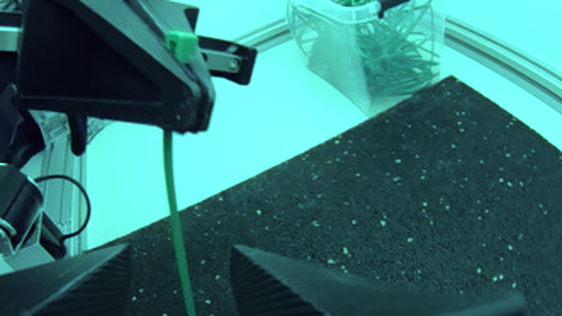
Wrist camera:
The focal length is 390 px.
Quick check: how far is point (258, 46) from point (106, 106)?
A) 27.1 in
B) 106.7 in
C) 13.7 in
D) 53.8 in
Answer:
A
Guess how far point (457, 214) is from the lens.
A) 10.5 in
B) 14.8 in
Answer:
B
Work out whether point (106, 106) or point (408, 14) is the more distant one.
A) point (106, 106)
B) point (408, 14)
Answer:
B
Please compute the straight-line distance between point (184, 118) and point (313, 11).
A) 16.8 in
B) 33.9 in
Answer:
A
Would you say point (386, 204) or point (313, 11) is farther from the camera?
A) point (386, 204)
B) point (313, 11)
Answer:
B
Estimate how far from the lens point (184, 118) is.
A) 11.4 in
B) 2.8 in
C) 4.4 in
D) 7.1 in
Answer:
C
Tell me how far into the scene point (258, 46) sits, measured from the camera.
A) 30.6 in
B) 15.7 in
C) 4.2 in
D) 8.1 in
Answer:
A
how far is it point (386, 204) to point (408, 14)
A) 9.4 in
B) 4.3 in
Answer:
A
